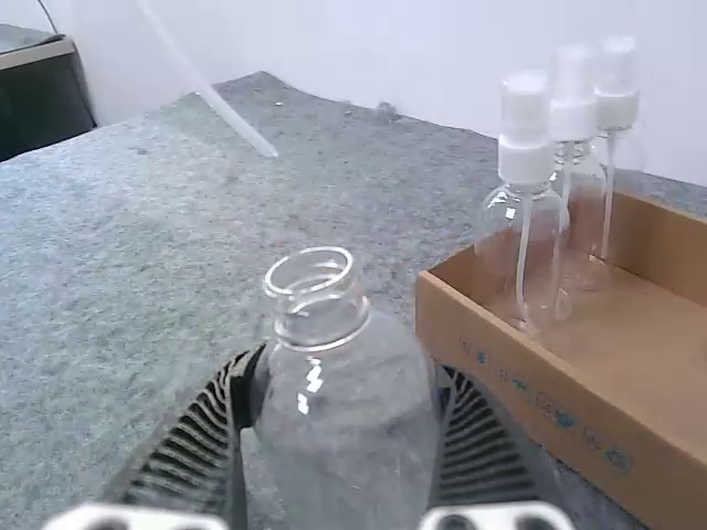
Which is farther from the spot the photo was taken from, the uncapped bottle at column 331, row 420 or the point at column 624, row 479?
point at column 624, row 479
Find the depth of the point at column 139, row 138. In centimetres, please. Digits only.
56.9
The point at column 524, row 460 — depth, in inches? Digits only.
3.4
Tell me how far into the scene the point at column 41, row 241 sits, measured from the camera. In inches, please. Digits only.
16.2
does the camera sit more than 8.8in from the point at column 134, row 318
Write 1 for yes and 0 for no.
1
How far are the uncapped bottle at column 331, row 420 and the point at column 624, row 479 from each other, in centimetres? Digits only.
15.7
